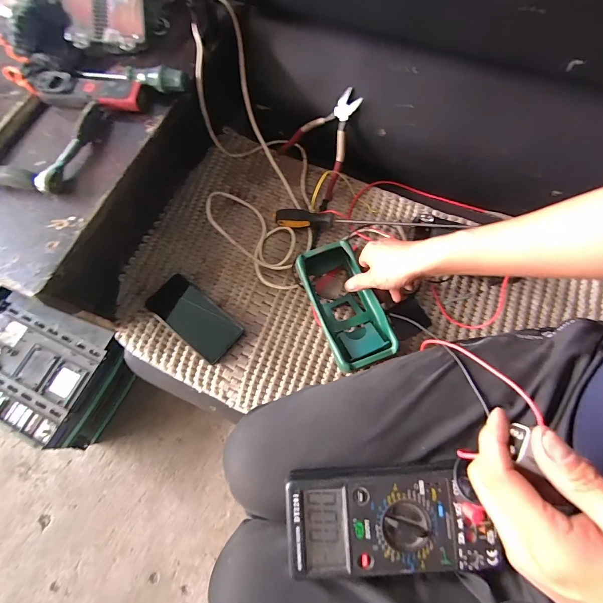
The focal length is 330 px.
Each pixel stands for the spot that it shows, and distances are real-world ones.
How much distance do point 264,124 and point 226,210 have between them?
0.634 ft

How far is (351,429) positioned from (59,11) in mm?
704

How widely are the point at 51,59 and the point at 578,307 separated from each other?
0.921m

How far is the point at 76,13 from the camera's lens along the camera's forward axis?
1.680 ft

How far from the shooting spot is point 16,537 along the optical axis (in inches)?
30.66

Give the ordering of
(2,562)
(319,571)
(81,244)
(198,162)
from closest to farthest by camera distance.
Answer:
(319,571)
(81,244)
(198,162)
(2,562)

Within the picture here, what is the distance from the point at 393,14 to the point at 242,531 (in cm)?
70.8

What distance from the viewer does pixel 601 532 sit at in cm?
18.7

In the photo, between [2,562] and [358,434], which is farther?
[2,562]

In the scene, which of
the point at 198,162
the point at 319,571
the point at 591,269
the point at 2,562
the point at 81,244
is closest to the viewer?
the point at 319,571

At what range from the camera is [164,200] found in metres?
0.647

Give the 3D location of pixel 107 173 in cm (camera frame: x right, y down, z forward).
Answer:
(-27.6, -18.2, 46.8)

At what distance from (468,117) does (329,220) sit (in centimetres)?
26.6

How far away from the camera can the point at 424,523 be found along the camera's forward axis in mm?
300

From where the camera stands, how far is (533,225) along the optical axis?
0.361m

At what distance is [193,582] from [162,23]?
111.6 centimetres

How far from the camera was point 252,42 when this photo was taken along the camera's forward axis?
1.883 ft

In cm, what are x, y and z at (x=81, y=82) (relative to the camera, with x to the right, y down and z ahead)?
(-32.3, -32.1, 48.3)

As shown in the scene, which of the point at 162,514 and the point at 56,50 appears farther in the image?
the point at 162,514

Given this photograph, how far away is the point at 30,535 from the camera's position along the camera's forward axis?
2.551 feet

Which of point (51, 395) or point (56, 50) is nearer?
point (56, 50)

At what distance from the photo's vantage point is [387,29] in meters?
0.501

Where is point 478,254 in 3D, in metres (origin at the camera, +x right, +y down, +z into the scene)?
(0.208, -0.055, 0.387)
